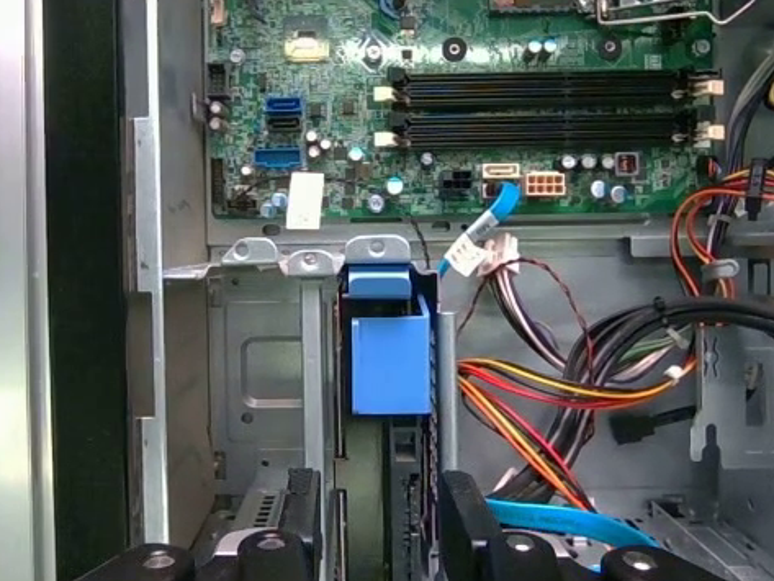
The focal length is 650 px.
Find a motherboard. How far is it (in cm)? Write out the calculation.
Pixel: (413, 46)
Edge pixels: (208, 33), (712, 33)
Size in pixels = 712 − 208 = 504 px
Actual size ≈ 24.3 cm
Depth = focal length × actual size / size in pixels = 650 × 24.3 / 504 = 31.3 cm
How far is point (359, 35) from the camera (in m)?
0.31
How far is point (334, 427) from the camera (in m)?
0.18
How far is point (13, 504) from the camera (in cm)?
33.8
